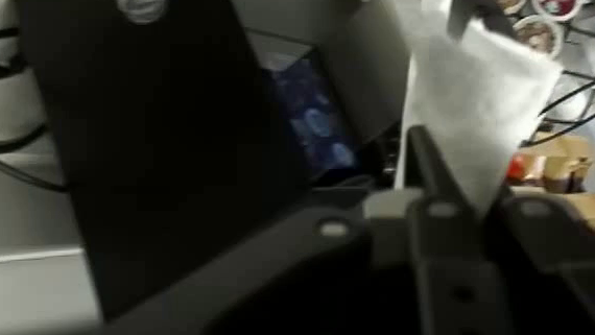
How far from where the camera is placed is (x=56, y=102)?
27.23 inches

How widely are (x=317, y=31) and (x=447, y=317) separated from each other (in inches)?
22.69

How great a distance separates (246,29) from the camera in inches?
22.15

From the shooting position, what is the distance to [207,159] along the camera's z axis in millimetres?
592

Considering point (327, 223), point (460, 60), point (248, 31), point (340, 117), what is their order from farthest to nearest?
point (340, 117) → point (248, 31) → point (460, 60) → point (327, 223)

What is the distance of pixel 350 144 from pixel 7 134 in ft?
1.45

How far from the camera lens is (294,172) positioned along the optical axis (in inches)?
21.81

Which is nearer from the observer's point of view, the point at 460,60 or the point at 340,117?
the point at 460,60

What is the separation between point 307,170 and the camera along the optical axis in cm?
55.5

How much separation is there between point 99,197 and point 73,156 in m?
0.05

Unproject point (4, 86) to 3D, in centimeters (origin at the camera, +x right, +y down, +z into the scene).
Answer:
(-30.4, -8.5, 79.2)

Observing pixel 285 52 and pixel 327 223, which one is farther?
pixel 285 52

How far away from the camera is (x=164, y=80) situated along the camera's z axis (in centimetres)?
60.8

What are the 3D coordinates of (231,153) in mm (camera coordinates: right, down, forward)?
(-50, -11, 578)

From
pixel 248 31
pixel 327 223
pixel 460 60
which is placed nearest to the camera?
pixel 327 223

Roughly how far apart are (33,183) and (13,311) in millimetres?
141

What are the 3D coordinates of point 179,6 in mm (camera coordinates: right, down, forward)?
(-92, -126, 589)

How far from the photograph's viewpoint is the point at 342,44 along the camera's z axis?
65.6 cm

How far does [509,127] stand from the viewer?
14.7 cm

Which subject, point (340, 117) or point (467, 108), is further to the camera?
point (340, 117)

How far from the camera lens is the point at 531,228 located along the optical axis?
0.407ft

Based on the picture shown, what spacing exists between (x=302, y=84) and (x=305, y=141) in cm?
4.9

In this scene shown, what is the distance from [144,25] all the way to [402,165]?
489 millimetres
